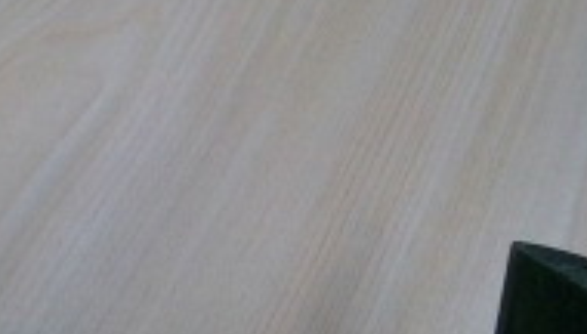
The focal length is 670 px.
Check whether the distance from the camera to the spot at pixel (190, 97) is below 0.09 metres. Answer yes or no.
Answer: No.
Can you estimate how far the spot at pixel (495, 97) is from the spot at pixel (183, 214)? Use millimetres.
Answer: I'd say 95 millimetres.
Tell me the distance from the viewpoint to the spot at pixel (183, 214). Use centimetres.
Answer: Approximately 16.3 centimetres.
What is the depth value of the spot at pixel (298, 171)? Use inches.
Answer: Close to 6.9 inches.
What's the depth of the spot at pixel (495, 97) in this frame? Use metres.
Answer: About 0.201 metres.
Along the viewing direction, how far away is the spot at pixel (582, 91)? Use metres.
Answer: Estimated at 0.207 metres.
